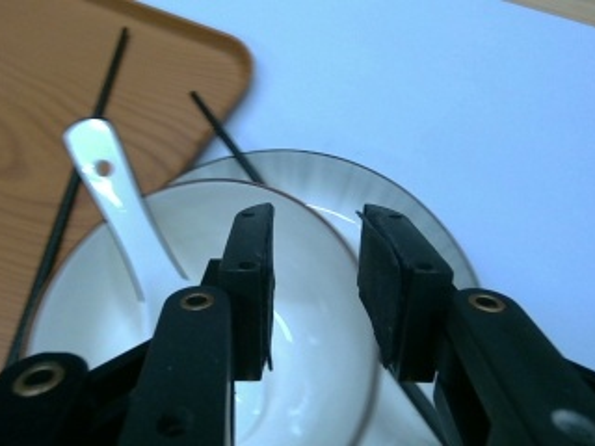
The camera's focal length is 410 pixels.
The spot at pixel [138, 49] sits 279mm from the camera.
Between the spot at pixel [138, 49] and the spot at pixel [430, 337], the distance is 283mm.
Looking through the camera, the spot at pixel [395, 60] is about 276mm away.
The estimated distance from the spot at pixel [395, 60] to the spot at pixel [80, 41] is 222mm.
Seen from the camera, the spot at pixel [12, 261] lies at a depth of 213mm.
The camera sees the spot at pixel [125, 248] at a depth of 144mm.
